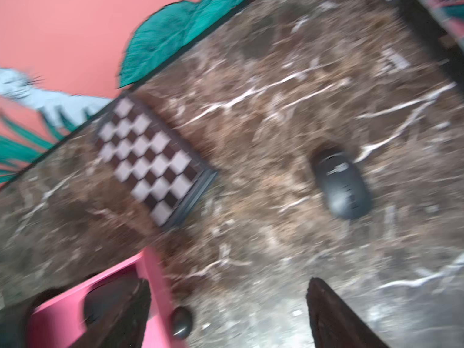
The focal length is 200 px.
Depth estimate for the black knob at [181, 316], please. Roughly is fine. Approximately 225mm
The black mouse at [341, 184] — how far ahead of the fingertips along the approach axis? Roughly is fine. Approximately 180mm
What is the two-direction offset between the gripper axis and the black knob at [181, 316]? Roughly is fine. 50mm left; 147mm down
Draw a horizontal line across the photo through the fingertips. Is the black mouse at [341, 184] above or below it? Above
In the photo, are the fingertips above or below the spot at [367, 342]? Above
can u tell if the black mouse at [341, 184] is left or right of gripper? Right
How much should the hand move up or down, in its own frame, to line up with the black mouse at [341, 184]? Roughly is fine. 51mm down
